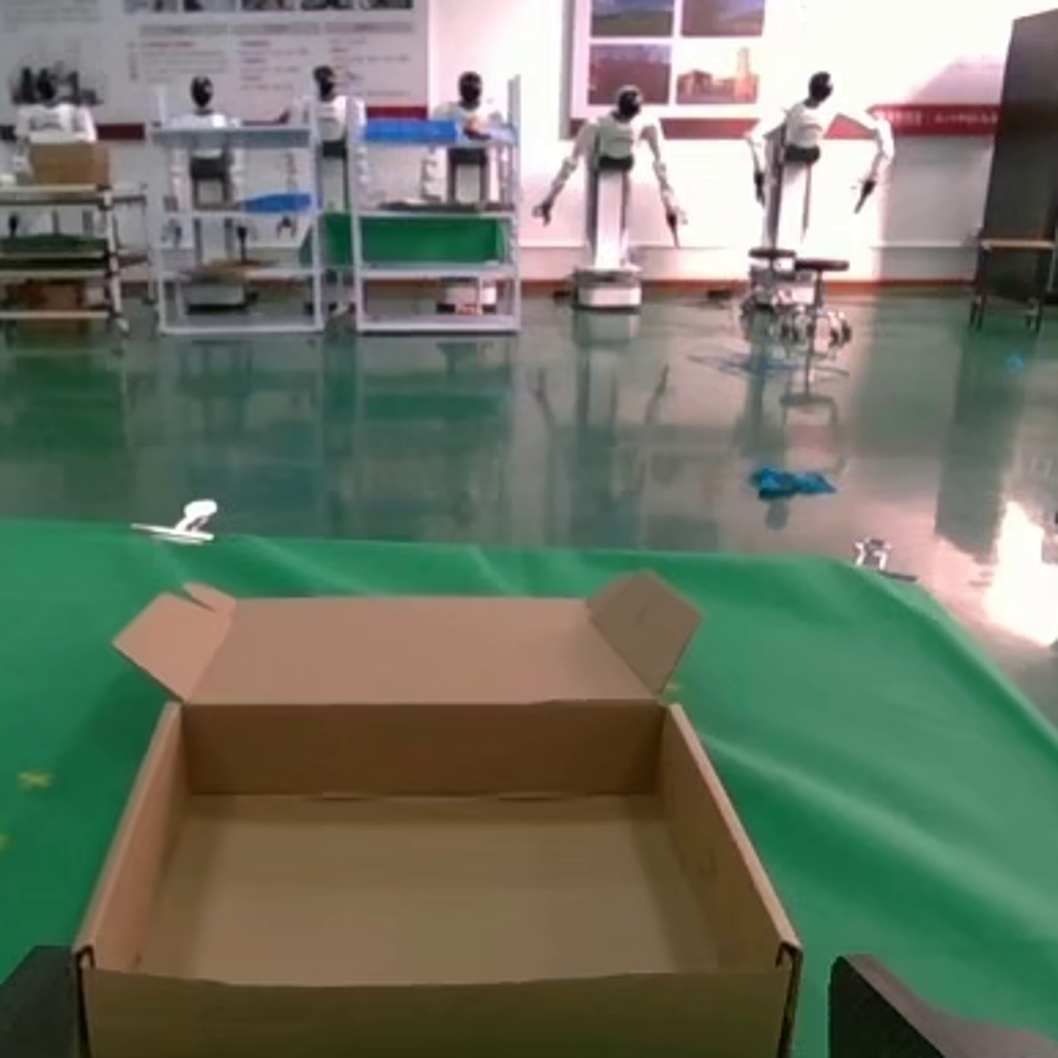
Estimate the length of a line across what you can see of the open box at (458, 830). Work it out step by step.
Real size ~ 24.1 cm
Edge pixels: (117, 835), (742, 826)
Size in pixels = sqrt((742 - 117)**2 + (835 - 826)**2) = 625 px
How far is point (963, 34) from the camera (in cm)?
545.9
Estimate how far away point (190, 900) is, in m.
0.446
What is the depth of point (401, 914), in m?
0.443
